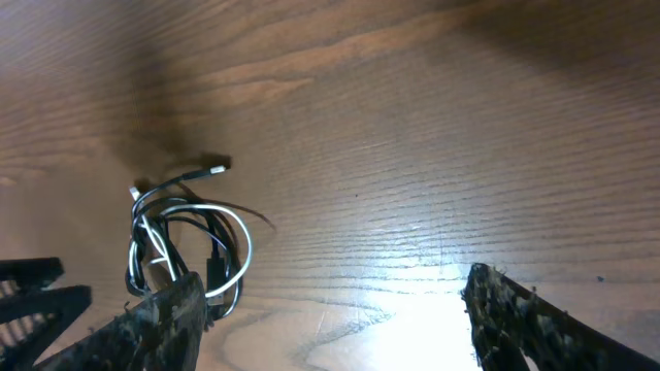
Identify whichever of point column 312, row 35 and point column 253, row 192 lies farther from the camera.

Point column 253, row 192

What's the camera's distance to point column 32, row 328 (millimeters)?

~195 millimetres

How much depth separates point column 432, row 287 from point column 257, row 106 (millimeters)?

~36 millimetres

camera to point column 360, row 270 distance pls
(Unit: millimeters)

~255 millimetres

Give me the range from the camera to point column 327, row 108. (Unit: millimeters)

~246 millimetres

